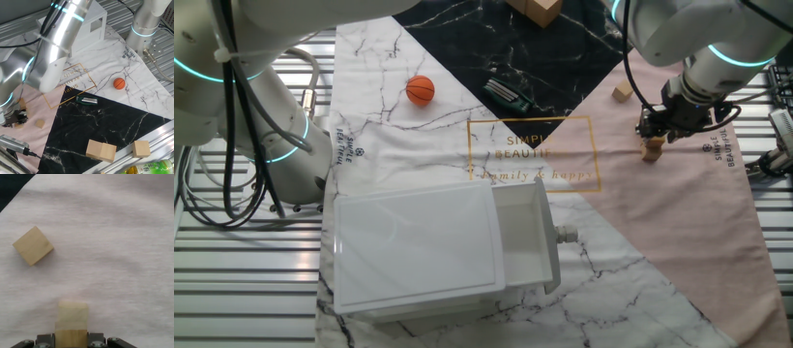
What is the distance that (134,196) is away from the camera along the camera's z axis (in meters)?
0.32

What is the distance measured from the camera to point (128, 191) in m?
0.32

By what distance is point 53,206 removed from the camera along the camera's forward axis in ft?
1.02

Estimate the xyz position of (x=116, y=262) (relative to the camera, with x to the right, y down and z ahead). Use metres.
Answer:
(0.032, 0.001, 0.317)

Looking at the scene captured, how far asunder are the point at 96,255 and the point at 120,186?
80 millimetres

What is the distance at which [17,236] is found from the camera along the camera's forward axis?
308mm

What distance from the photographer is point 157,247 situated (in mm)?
320

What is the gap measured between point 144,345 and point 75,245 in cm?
13.4

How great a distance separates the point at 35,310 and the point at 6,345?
0.05 m

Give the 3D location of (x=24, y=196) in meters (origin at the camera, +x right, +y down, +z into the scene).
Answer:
(-0.067, -0.069, 0.308)

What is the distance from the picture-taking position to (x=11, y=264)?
30.8 centimetres

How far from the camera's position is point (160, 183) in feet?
1.04

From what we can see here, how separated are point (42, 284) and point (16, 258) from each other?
0.04 metres

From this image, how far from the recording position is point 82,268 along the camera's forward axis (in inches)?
12.38

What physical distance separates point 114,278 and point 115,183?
0.342ft

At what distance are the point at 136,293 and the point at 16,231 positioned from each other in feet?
0.49

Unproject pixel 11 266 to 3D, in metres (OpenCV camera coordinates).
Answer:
(-0.082, 0.006, 0.308)

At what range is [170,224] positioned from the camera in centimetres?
32.0
